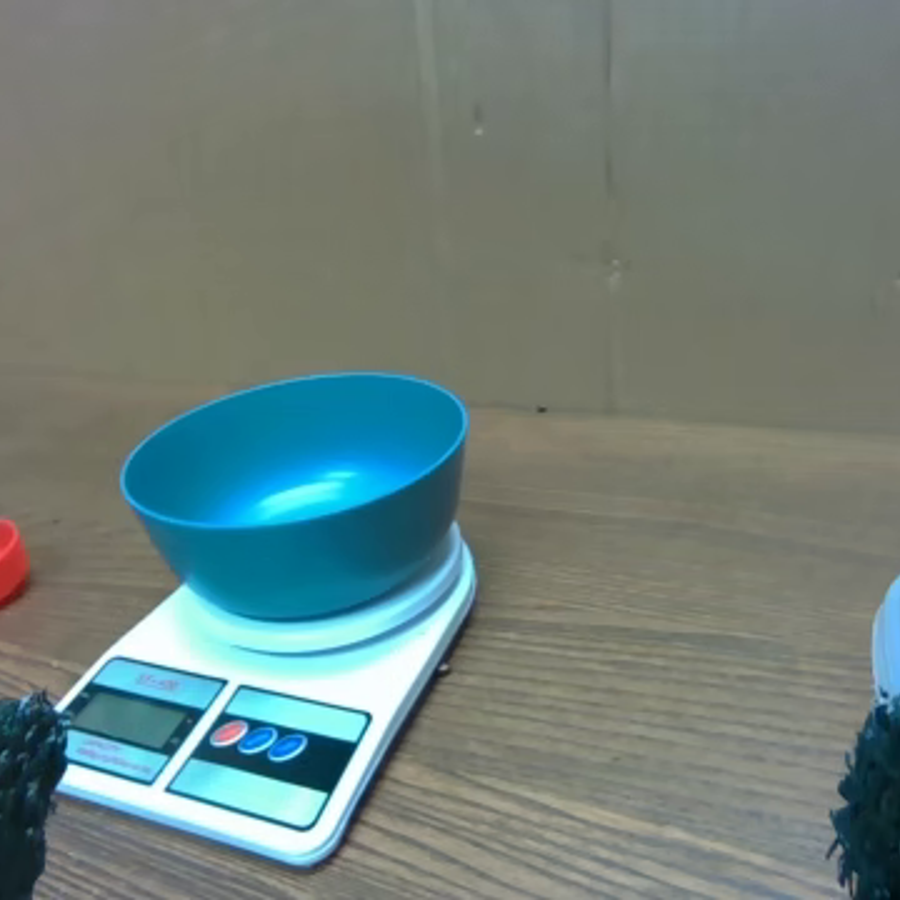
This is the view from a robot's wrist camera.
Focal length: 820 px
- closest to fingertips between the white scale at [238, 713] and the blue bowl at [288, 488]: The white scale.
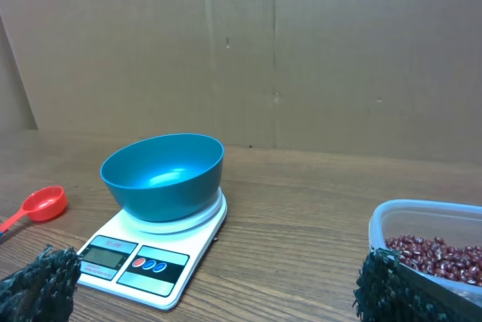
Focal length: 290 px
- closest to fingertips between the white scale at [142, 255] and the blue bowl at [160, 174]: The white scale.
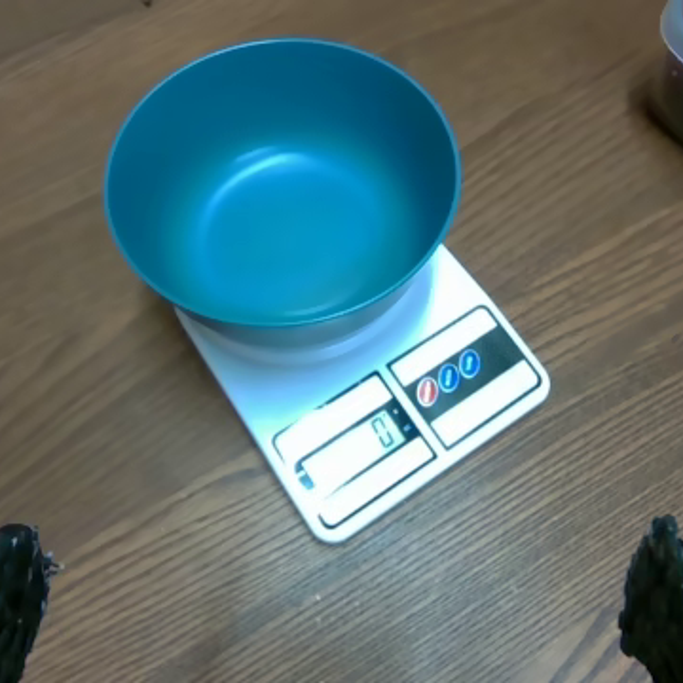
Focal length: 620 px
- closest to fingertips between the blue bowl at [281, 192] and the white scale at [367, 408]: The white scale.
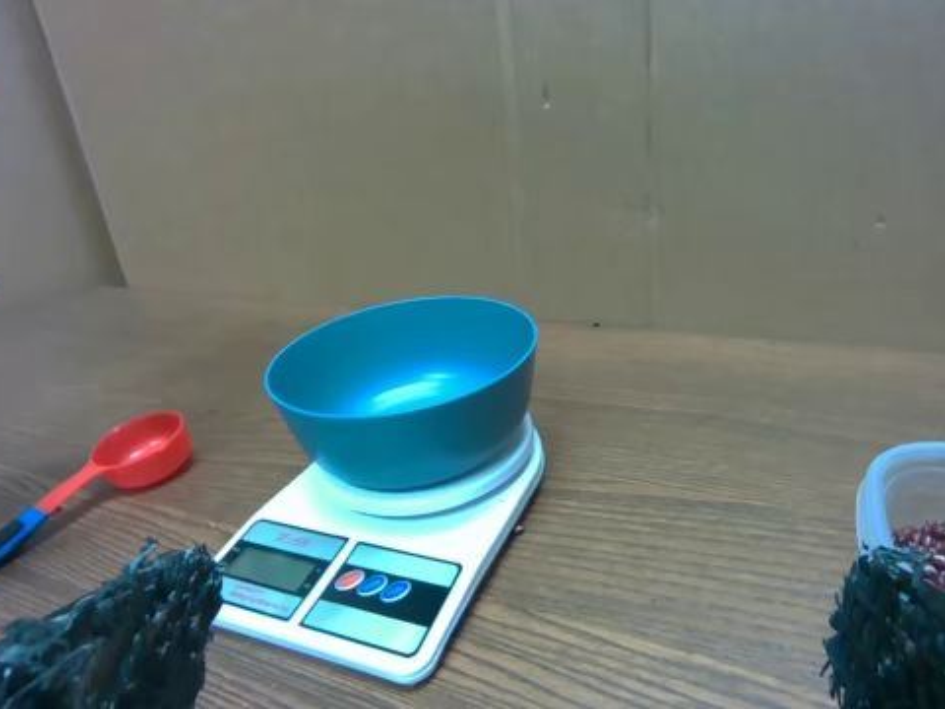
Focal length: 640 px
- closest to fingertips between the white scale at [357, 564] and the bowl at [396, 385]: The white scale.
